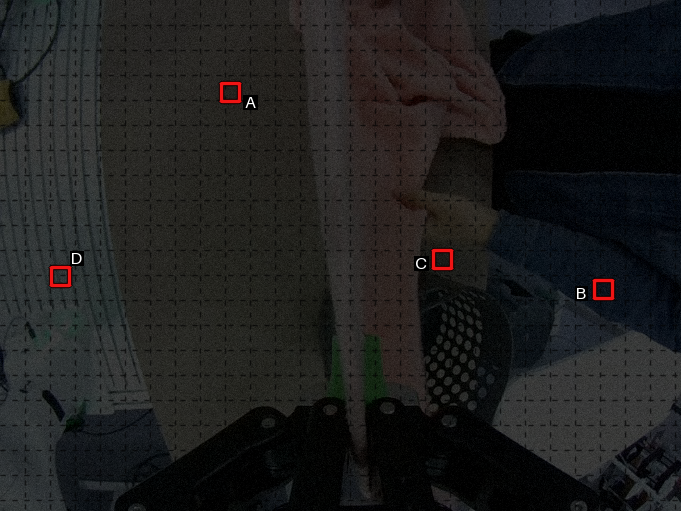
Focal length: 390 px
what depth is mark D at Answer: 0.588 metres
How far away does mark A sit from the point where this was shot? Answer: 0.469 metres
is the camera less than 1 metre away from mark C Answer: Yes
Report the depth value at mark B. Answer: 0.400 metres
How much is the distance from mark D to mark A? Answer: 0.473 metres
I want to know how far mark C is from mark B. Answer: 0.275 metres
